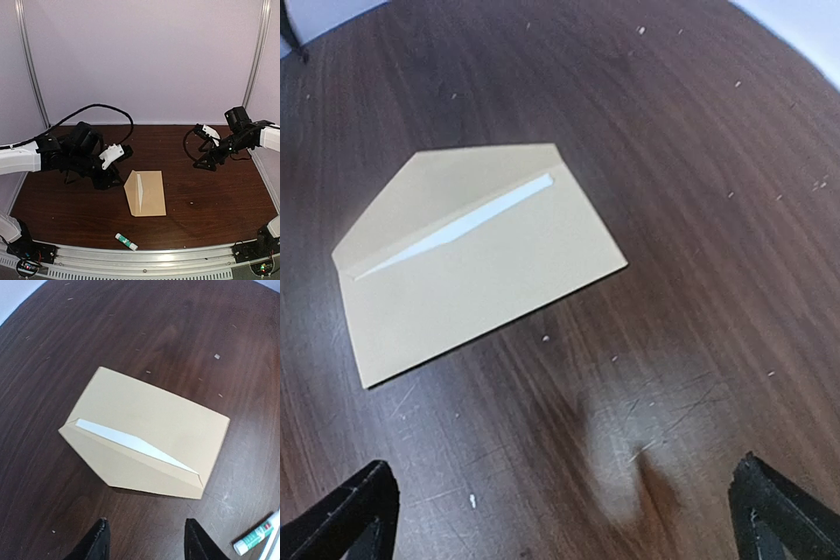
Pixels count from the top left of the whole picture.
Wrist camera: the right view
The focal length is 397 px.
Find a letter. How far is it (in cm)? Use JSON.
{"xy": [459, 229], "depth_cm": 31.4}
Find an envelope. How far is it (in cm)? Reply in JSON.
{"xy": [495, 286], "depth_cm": 29.1}
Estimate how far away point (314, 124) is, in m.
0.405
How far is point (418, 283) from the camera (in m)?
0.298
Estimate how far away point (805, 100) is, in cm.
34.7
